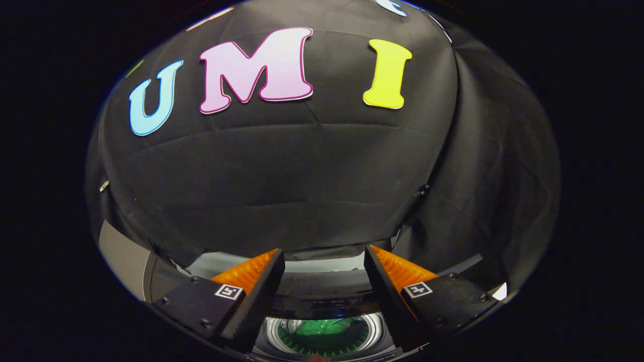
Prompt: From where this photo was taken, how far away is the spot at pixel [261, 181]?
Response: 56.1 centimeters

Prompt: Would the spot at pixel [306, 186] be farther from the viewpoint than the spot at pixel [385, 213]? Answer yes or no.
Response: no

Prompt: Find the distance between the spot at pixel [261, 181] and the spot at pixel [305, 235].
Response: 39.6 centimeters

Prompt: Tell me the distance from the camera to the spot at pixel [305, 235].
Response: 79.0 centimeters

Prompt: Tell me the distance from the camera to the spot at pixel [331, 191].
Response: 64.1 centimeters

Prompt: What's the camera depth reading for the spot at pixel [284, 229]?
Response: 74.0 centimeters

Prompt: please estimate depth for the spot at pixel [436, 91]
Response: 41.4 centimeters

